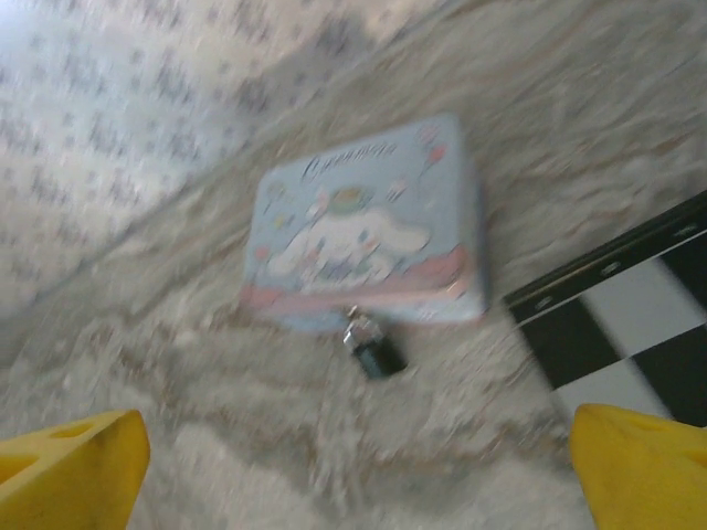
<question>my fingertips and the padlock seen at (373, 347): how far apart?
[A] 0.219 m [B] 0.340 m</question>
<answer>[A]</answer>
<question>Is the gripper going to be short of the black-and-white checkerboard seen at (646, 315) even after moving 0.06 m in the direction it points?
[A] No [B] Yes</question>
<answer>[B]</answer>
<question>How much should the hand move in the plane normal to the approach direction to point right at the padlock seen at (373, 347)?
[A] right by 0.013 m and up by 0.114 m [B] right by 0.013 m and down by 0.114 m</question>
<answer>[B]</answer>
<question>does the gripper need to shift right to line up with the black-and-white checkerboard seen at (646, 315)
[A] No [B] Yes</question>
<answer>[B]</answer>
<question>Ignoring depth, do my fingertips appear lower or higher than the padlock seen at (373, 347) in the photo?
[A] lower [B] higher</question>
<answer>[A]</answer>
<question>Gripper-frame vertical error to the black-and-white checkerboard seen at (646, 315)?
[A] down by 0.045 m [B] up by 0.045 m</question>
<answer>[A]</answer>
